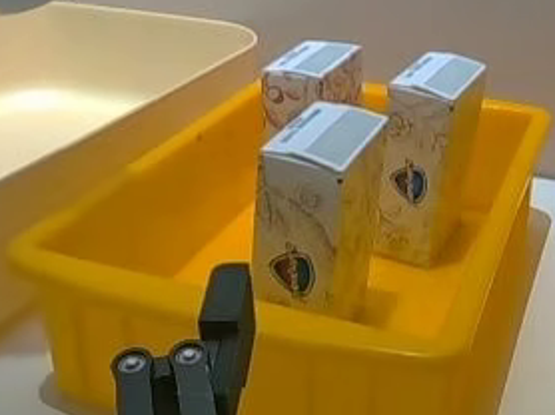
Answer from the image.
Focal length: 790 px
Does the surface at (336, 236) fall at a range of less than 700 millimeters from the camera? yep
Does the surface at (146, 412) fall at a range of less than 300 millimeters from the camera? yep
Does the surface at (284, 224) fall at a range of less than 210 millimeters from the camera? nope
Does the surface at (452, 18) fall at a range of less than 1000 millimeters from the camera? yep
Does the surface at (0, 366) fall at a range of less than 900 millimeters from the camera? yep
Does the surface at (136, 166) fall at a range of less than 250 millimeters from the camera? nope
